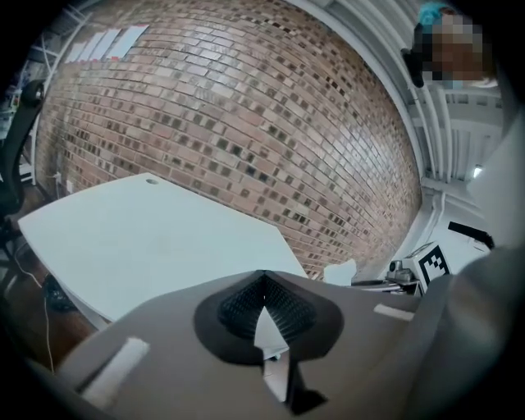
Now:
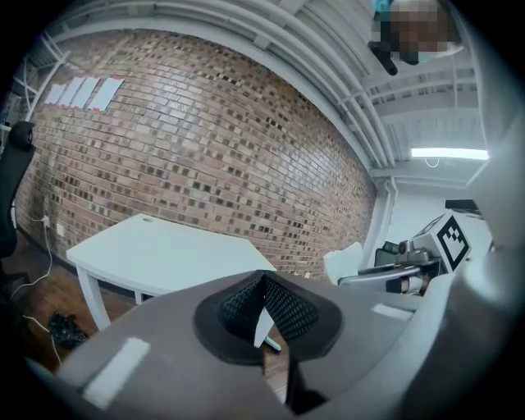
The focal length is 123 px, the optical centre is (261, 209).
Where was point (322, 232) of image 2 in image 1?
[361, 236]
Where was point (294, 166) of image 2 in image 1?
[352, 146]
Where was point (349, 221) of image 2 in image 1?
[389, 230]
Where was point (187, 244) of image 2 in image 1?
[192, 223]
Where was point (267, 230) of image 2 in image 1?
[302, 219]
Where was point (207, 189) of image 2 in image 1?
[237, 152]
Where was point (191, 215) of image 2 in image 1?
[210, 183]
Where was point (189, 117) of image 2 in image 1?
[224, 59]
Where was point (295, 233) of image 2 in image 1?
[334, 230]
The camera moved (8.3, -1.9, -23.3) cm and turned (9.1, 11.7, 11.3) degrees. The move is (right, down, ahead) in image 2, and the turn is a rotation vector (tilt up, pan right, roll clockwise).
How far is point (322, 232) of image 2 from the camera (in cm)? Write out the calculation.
Match in image 1: (361, 236)
Lens distortion: too large to triangulate
Estimated depth ≈ 144.4 cm
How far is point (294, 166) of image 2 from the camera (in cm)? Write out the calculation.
Match in image 1: (352, 146)
Lens distortion: too large to triangulate
Estimated depth ≈ 110.1 cm
